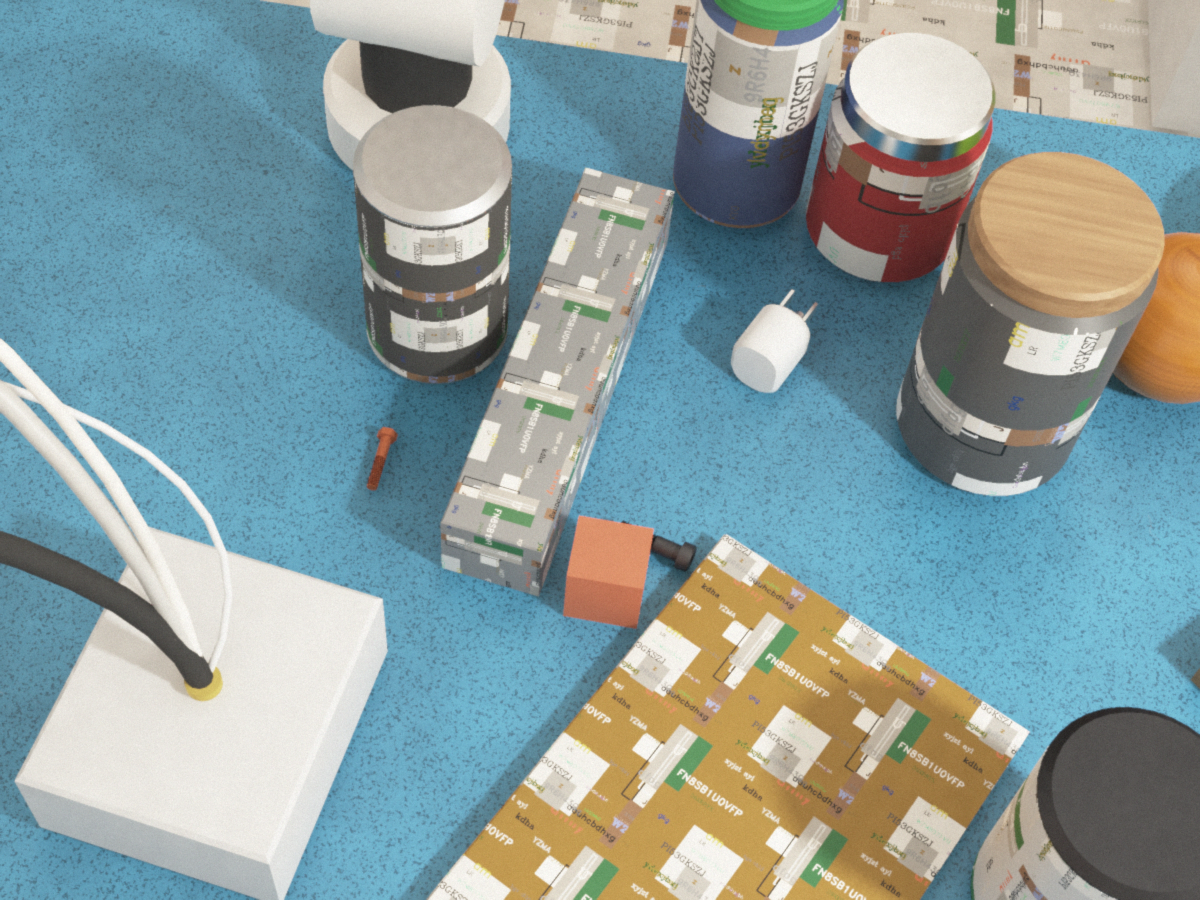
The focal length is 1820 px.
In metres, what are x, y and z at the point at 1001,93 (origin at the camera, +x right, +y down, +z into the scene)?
(0.461, -0.409, 2.084)

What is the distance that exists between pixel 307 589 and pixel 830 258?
31.7 centimetres

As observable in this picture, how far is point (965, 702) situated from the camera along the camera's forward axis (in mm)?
756

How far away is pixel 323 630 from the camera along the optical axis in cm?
71.2

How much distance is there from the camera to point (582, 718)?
2.436 feet

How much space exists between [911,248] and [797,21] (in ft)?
0.439

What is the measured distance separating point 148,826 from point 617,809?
18.1 centimetres

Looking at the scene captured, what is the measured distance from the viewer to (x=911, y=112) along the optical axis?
0.808 m

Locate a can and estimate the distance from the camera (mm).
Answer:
(434, 241), 747 mm

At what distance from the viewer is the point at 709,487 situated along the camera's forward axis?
2.684 ft

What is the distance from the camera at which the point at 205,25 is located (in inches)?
37.49

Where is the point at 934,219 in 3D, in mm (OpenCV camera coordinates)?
(155, -107, 844)

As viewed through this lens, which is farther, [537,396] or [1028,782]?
[537,396]

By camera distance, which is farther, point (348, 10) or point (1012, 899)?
point (348, 10)

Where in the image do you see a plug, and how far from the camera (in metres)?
(771, 346), 0.823 metres

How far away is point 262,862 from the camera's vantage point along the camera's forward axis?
0.663m

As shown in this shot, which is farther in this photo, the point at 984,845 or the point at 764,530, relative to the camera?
the point at 764,530

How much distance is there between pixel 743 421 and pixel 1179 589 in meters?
0.207

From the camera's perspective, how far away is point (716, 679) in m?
0.755
